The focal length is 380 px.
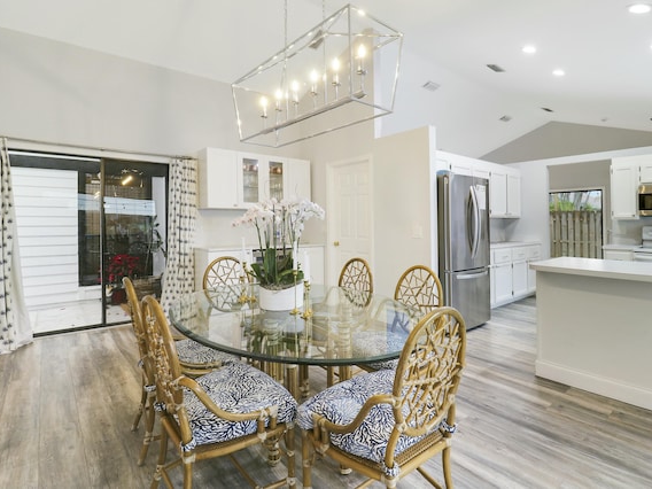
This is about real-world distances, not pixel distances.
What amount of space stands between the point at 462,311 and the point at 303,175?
2.97m

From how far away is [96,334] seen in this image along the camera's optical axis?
4.44 metres

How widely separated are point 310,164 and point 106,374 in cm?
377

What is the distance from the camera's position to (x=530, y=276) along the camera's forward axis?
5.96 metres

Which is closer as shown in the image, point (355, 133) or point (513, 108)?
point (355, 133)

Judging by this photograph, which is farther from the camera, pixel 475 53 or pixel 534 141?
pixel 534 141

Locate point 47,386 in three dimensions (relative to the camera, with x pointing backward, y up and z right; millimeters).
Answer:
(-3054, -1118, -2190)

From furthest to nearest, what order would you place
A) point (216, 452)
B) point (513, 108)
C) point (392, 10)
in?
point (513, 108) → point (392, 10) → point (216, 452)

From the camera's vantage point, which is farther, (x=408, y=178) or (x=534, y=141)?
(x=534, y=141)

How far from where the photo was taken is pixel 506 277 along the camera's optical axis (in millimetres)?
5403

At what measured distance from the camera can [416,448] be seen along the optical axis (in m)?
1.43

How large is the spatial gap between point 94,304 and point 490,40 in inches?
227

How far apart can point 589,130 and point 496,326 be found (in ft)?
12.9

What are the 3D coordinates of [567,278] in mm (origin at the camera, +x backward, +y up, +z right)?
(-2797, -259, 1851)

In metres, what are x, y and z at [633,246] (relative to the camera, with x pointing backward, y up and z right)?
(-5.32, -0.03, 4.51)

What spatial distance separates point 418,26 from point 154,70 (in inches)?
126

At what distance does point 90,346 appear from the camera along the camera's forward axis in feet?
13.2

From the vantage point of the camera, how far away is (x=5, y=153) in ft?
12.8

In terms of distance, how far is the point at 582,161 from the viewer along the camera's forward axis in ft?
20.0

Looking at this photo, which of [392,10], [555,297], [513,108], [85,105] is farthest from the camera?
[513,108]

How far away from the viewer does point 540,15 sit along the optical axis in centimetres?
288

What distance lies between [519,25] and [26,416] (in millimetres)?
4746

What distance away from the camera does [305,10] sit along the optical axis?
4220 mm
